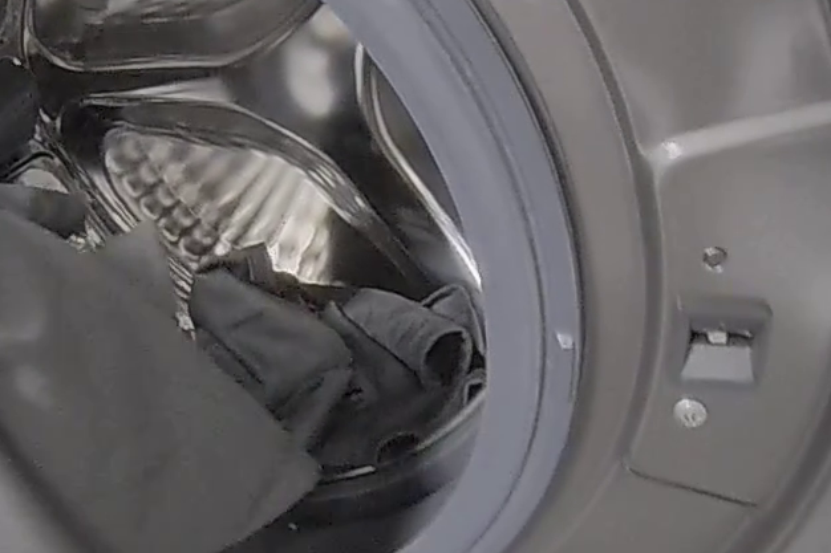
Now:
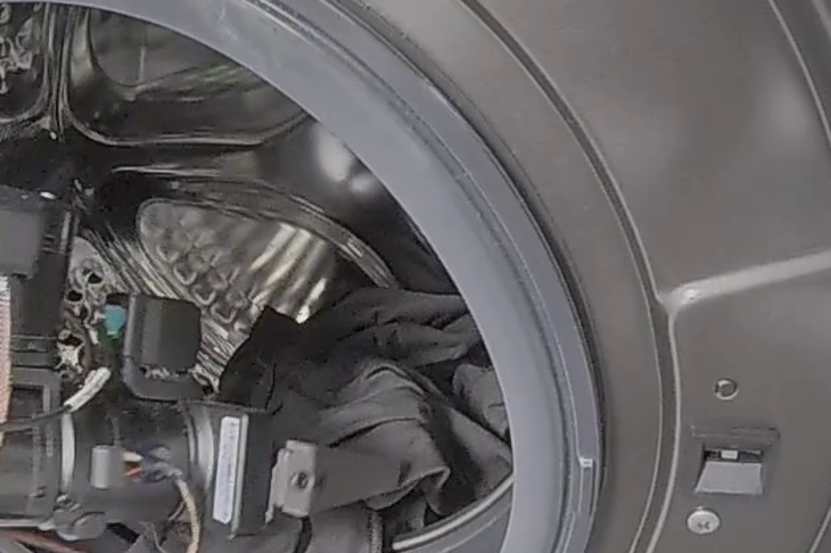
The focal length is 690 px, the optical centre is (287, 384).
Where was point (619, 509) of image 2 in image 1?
[600, 399]
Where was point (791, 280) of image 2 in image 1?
[783, 136]
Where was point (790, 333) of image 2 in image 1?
[782, 196]
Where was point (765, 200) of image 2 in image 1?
[755, 46]
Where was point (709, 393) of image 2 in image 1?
[696, 264]
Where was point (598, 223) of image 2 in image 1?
[578, 72]
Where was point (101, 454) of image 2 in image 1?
moved
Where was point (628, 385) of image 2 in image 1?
[611, 255]
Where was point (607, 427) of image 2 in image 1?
[588, 304]
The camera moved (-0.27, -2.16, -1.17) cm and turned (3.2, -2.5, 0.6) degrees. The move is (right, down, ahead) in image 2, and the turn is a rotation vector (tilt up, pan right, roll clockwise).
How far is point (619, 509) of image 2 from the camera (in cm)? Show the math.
In image 1: (600, 399)
Lens distortion: too large to triangulate
Estimated depth ≈ 17.4 cm
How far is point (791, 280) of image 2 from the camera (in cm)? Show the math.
In image 1: (783, 136)
Lens distortion: too large to triangulate
Estimated depth ≈ 12.1 cm
